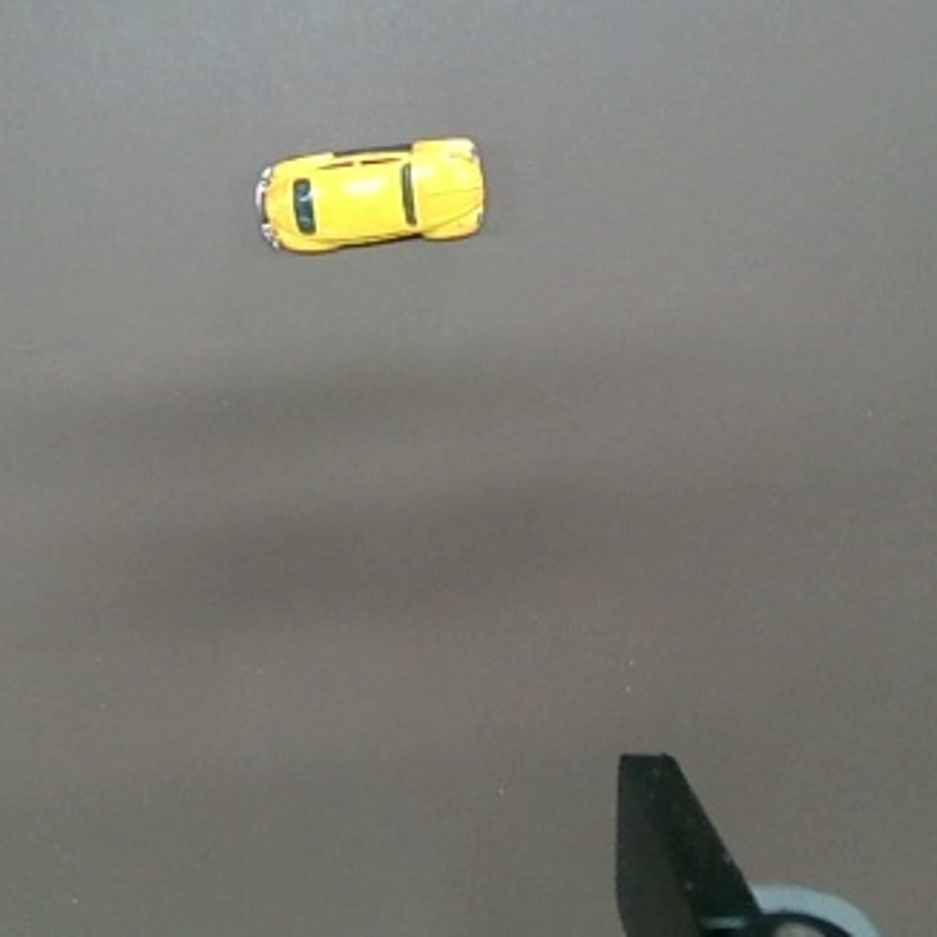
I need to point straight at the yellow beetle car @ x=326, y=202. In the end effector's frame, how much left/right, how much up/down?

left: 0.3 inches / up: 3.9 inches

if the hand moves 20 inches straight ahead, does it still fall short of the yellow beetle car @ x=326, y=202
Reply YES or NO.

NO

